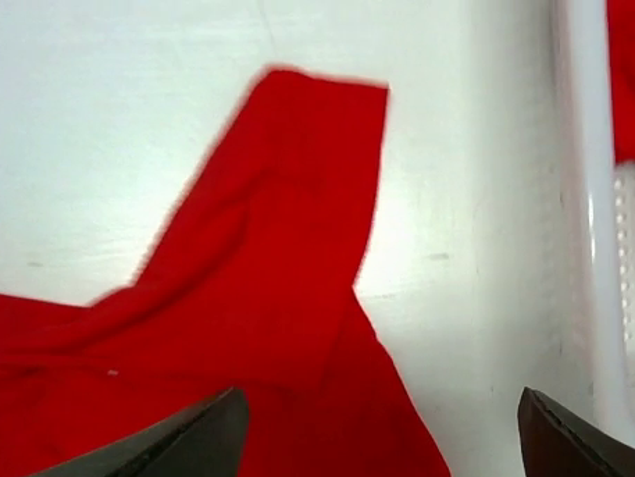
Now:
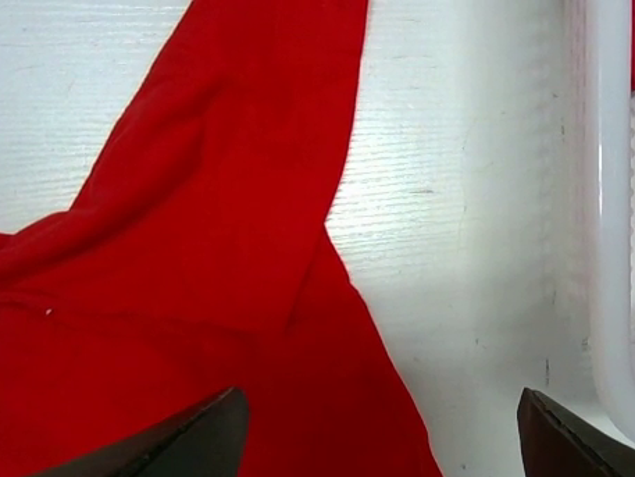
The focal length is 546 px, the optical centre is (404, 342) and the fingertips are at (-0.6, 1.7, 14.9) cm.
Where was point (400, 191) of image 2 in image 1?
[419, 257]
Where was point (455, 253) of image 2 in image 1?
[469, 310]
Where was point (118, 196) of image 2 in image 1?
[175, 271]
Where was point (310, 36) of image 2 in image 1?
[339, 129]
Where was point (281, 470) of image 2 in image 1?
out of view
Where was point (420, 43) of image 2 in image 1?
[434, 130]
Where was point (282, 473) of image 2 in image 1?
out of view
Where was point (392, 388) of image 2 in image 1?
[416, 434]
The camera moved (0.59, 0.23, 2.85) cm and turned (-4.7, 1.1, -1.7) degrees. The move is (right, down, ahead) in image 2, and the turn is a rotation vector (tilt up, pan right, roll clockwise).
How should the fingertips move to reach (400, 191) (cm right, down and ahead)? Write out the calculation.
Same point in image 1: (419, 257)
Lens distortion: small
Corrected for the turn = (419, 257) rotated by (4.7, -1.1, 1.7) degrees = (412, 211)
Shift in y = 211 - 191 = 20 px
Pixels from centre = 211 - 342 = -131 px
Depth = (focal length * move down - pixels from centre * move ahead) / shift = (546 * 0.23 - (-131) * 2.85) / 20 = (125.58 - (-373.35)) / 20 = 498.93 / 20 = 24.9 cm
Right of the camera = (x - centre x) * depth / focal length = (400 - 404) * 24.9 / 546 = -0.2 cm
Down from the camera = (y - centre y) * depth / focal length = (191 - 342) * 24.9 / 546 = -6.9 cm
Offset = (right, down, depth) - fingertips = (-0.2, -6.9, 24.9) - (-0.6, 1.7, 14.9) = (0.4, -8.6, 10.0) cm
Would the fingertips close on that exact spot? no
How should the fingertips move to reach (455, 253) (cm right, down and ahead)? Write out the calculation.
Same point in image 1: (469, 310)
Lens distortion: small, but the shift is too small to rely on once the turn is undone
Estimated depth: about 26.5 cm
Right of the camera = (x - centre x) * depth / focal length = (455 - 404) * 26.5 / 546 = 2.5 cm
Down from the camera = (y - centre y) * depth / focal length = (253 - 342) * 26.5 / 546 = -4.3 cm
Offset = (right, down, depth) - fingertips = (2.5, -4.3, 26.5) - (-0.6, 1.7, 14.9) = (3.1, -6.0, 11.6) cm
Would the fingertips close on that exact spot? no
